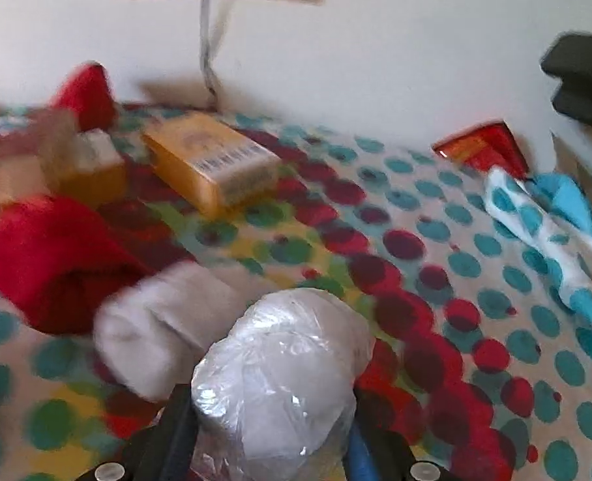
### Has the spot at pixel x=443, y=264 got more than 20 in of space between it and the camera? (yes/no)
no

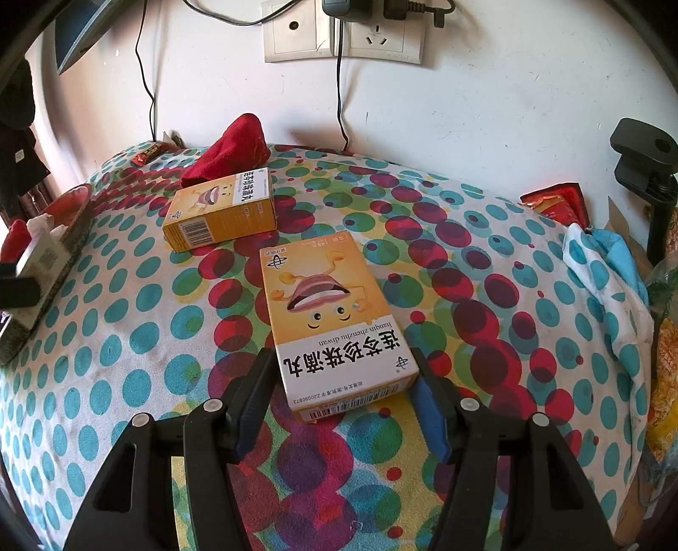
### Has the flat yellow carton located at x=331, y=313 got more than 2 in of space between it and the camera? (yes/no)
yes

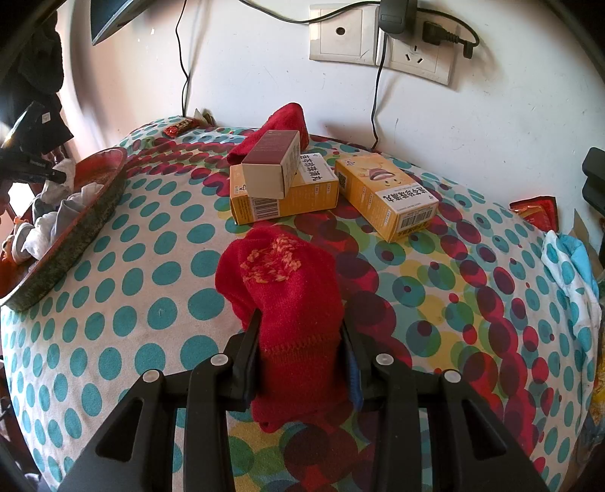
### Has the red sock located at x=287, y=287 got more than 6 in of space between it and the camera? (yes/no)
no

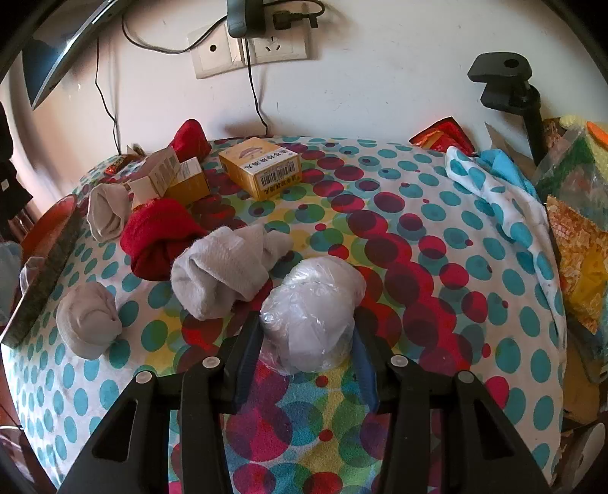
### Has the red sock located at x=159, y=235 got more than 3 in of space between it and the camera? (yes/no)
yes

